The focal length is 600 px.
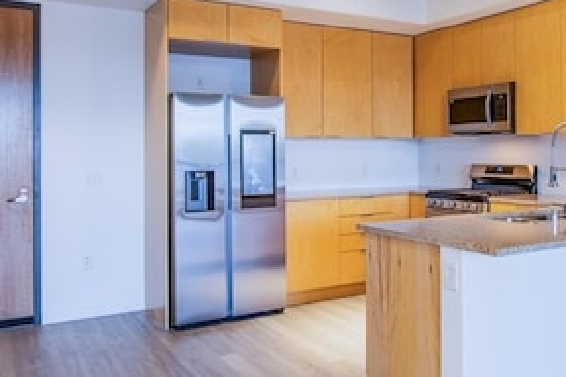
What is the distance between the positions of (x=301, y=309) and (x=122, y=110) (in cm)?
214

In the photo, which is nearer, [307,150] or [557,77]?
[557,77]

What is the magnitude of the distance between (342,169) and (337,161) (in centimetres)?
10

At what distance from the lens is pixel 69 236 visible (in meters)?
4.80

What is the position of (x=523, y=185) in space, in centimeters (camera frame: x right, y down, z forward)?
(202, -3, 487)

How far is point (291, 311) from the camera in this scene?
16.2 ft

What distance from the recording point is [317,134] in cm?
528

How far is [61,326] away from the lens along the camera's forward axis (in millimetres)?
4692

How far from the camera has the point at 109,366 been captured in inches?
151

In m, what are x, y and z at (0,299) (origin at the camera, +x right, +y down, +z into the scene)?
(-1.99, 0.78, 4.65)

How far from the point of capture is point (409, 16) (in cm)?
511

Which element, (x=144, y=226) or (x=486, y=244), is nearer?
(x=486, y=244)

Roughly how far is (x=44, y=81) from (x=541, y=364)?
3.88 m

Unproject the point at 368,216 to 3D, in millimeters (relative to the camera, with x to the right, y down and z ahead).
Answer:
(765, 241, 5269)

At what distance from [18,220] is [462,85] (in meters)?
3.68

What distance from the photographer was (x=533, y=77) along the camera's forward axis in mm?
4387

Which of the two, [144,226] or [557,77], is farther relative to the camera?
[144,226]

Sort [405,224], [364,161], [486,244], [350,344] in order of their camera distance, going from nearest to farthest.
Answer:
[486,244]
[405,224]
[350,344]
[364,161]

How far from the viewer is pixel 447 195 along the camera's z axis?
16.3ft

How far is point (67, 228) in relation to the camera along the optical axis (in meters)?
4.80

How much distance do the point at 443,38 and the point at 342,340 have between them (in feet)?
9.41

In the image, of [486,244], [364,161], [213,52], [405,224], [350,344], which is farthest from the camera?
[364,161]

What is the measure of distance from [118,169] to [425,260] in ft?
9.97
